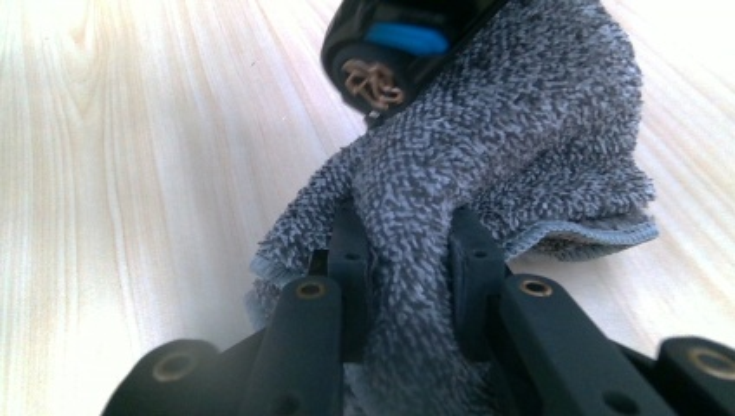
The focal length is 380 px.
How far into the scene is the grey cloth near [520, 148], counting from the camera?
approximately 3.5in
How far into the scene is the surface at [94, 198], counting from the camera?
approximately 7.6in
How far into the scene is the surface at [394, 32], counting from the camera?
approximately 3.1in
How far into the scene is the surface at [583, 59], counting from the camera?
approximately 3.5in
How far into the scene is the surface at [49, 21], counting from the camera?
approximately 10.8in
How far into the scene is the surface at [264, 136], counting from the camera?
approximately 7.5in
